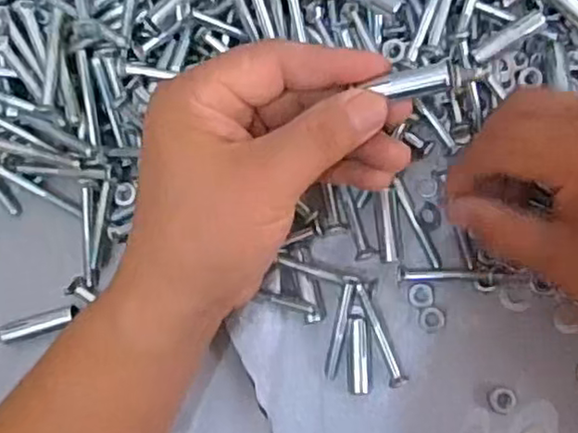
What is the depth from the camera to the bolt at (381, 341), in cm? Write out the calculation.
Edges: (362, 285), (400, 385)
Real size parallel to the image plane ≈ 5.5 cm
Size in pixels = √((400 - 362)² + (385 - 285)²) = 107 px
Focal length ≈ 650 px
Depth = focal length · real size / size in pixels = 650 · 5.5 / 107 = 33.4 cm
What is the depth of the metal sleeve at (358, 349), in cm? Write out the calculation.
Edges: (359, 313), (358, 395)
Real size parallel to the image plane ≈ 4.3 cm
Size in pixels = √((359 - 358)² + (395 - 313)²) = 82 px
Depth = focal length · real size / size in pixels = 650 · 4.3 / 82 = 34.1 cm
